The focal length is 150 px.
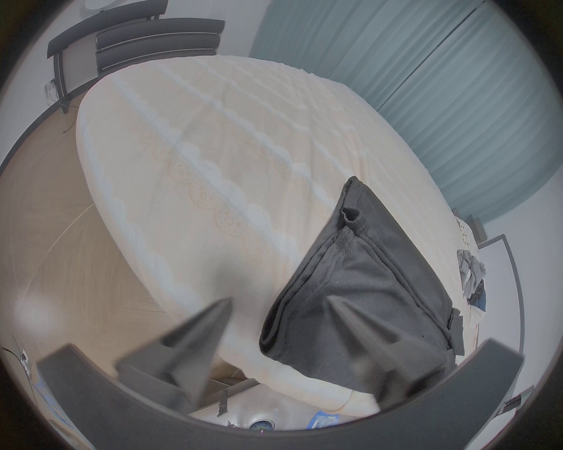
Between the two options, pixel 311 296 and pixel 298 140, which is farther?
pixel 298 140

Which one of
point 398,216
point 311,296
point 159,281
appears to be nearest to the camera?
point 159,281

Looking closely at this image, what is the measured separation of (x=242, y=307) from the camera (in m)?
0.09

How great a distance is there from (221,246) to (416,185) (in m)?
0.59

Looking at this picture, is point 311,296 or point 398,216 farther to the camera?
point 398,216

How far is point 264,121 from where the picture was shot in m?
0.17

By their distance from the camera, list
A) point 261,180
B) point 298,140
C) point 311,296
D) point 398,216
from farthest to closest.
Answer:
point 398,216
point 298,140
point 261,180
point 311,296

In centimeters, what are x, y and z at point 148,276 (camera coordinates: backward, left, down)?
(-7.5, 8.5, 3.3)

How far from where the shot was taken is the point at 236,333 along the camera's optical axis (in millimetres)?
83

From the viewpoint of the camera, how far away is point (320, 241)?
130mm

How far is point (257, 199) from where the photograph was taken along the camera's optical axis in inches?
4.74

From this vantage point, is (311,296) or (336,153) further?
(336,153)

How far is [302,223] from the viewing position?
0.13 meters

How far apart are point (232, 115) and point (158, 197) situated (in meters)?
0.13

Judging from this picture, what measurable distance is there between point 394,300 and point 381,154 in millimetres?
346

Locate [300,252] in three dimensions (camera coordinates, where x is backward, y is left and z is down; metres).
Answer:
(-0.117, -0.015, 0.021)

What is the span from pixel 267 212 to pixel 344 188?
0.11 m

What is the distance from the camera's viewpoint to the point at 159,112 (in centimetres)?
11.5

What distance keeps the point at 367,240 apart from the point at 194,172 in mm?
170

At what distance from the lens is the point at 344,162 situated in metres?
0.20

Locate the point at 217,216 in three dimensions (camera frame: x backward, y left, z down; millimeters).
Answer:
(-104, 45, -7)

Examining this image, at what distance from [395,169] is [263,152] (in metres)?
0.39

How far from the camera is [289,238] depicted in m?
0.12
